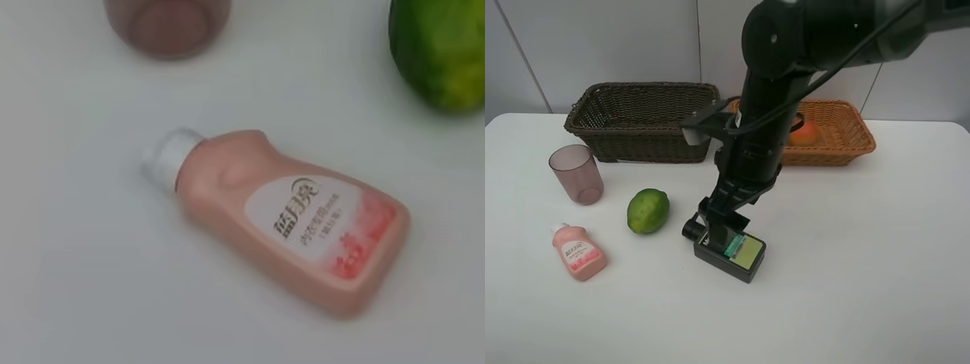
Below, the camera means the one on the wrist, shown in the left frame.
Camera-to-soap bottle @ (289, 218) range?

14.8 inches

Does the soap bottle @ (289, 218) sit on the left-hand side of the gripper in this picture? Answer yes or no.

No

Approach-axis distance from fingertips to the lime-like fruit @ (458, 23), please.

11.1 inches

